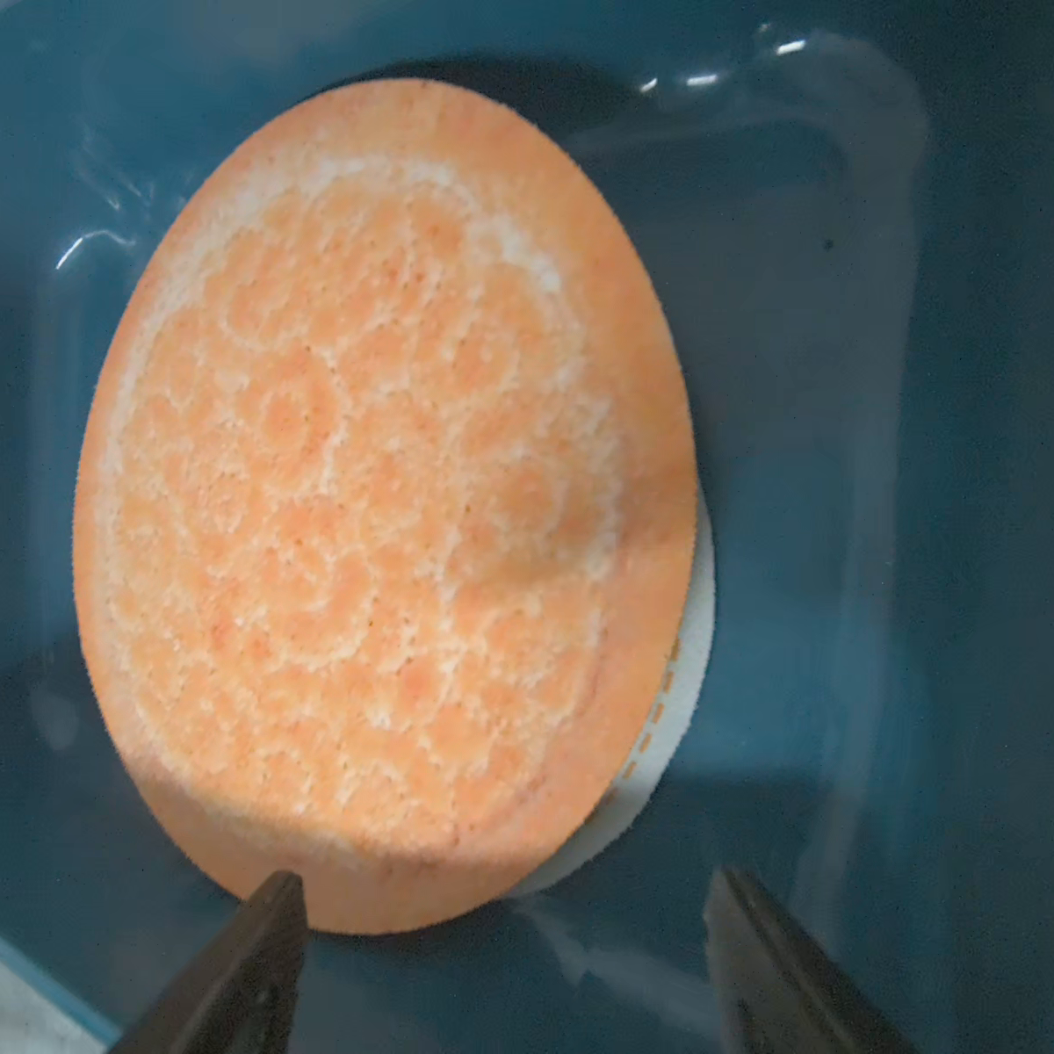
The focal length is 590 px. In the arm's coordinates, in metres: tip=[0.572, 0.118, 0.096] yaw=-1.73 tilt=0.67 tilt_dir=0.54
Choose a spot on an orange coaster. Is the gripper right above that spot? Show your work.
Orange coaster: pixel (383, 511)
Spot straight below the gripper: (602, 794)
Offset right in the picture ≈ -0.055 m
Offset up in the picture ≈ 0.061 m
Picture right, in the arm's axes = (cos(yaw), sin(yaw)) = (cos(-1.73), sin(-1.73)) = (-0.159, -0.987)
Picture up, in the arm's axes = (-sin(yaw), cos(yaw)) = (0.987, -0.159)
Move = offset right * picture right + offset up * picture up = -0.055 * (-0.159, -0.987) + 0.061 * (0.987, -0.159) = (0.069, 0.045) m
Goal = tip + move = (0.572, 0.118) + (0.069, 0.045) = (0.641, 0.163) m
Length of the move = sqrt(0.069^2 + 0.045^2) = 0.082 m
Lined up (within 0.02 m)? 0.082 >= 0.02, so no
